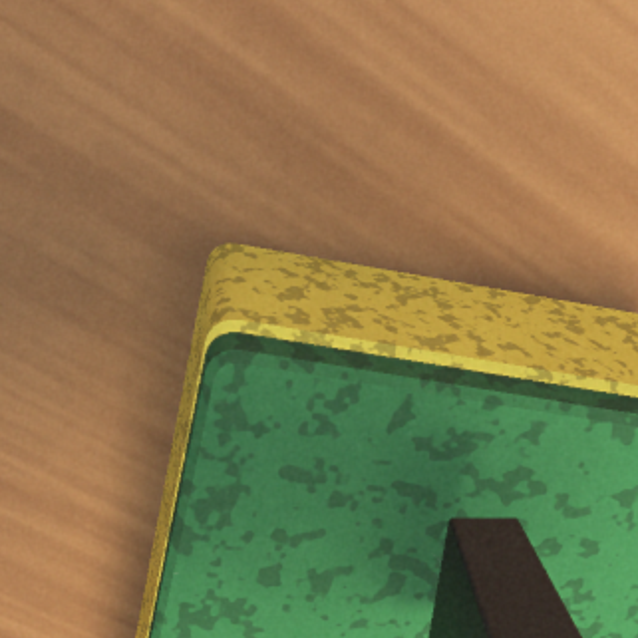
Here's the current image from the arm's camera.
move needed by the fingertips to reach the surface at [384, 76], gripper frame
Answer in mm. -> right by 33 millimetres, then up by 44 millimetres, then forward by 45 millimetres
Can you tell me the distance from the gripper's fingers to the sponge located at [348, 555], in mm? -> ~30 millimetres
What's the image-vertical offset of the surface at [352, 177] from the gripper's line in the wrist camera, in mm? -> up by 31 millimetres
Determine if the end effector, advanced 110 millimetres along its pointing direction, would still be short of the surface at [352, 177]. -> no
Is the surface at [352, 177] positioned to the left or right of the gripper in this frame? -> right
